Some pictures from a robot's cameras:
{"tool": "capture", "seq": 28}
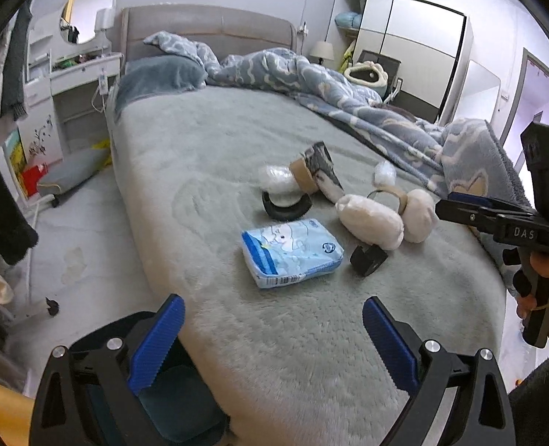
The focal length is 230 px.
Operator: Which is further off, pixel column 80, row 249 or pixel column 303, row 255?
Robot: pixel column 80, row 249
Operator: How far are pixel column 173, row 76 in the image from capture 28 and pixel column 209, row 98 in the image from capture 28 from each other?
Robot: 31.9 centimeters
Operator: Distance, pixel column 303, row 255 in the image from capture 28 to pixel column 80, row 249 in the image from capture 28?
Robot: 88.1 centimeters
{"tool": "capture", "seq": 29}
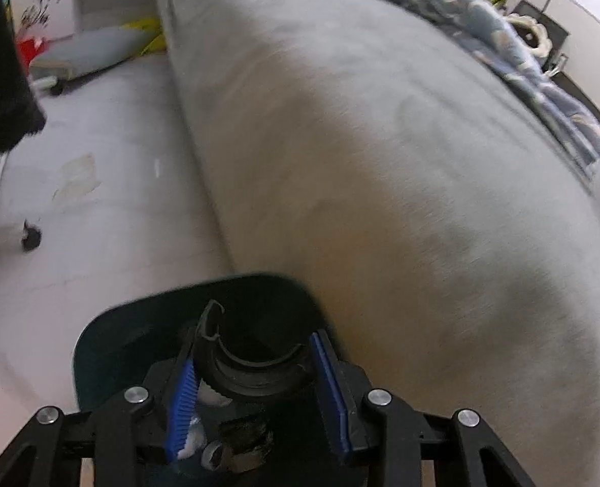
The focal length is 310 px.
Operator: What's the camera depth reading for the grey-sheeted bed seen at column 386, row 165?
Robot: 20.6 centimeters
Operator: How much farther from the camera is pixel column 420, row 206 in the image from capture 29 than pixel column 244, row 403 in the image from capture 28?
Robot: 6.1 centimeters
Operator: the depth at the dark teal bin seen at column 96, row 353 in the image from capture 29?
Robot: 21.2 centimeters
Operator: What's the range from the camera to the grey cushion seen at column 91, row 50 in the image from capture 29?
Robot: 75.6 centimeters
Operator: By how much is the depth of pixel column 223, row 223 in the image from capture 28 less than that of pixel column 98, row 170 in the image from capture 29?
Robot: 38.8 centimeters
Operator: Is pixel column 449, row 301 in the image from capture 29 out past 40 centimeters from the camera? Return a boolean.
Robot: false
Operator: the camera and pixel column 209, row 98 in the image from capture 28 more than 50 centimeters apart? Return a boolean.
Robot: true
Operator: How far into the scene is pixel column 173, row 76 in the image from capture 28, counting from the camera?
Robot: 74.4 centimeters
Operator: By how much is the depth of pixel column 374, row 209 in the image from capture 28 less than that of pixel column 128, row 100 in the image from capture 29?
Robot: 58.7 centimeters
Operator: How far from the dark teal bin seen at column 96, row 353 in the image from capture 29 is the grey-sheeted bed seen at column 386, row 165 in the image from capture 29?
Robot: 27.4 centimeters
